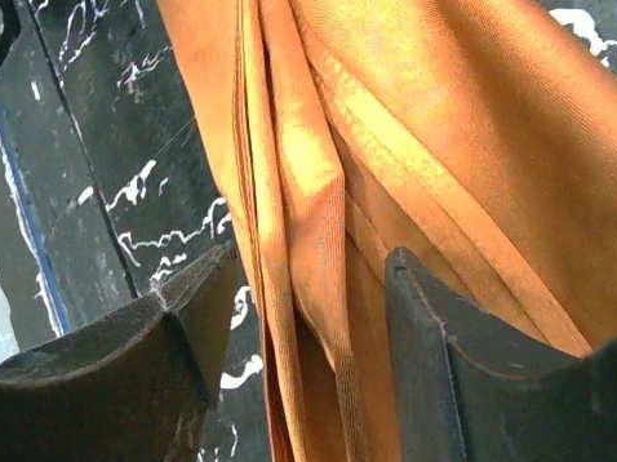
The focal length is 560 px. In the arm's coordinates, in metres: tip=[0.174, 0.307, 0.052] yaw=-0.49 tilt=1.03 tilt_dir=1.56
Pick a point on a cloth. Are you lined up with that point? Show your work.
Cloth: pixel (420, 124)
Spot straight below the gripper: (369, 247)
Error right in the image ≈ 0.017 m
Error up in the image ≈ 0.038 m
Image right, in the arm's axes = (cos(yaw), sin(yaw)) = (cos(-0.49), sin(-0.49)) = (0.882, -0.471)
Image up, in the arm's axes = (-sin(yaw), cos(yaw)) = (0.471, 0.882)
Move = error right × image right + error up × image up = 0.017 × (0.882, -0.471) + 0.038 × (0.471, 0.882) = (0.033, 0.026) m
Target = tip + move = (0.174, 0.307) + (0.033, 0.026) = (0.207, 0.333) m
Length of the move = √(0.033² + 0.026²) = 0.042 m
Lined up (within 0.02 m)? 0.042 ≥ 0.02, so no
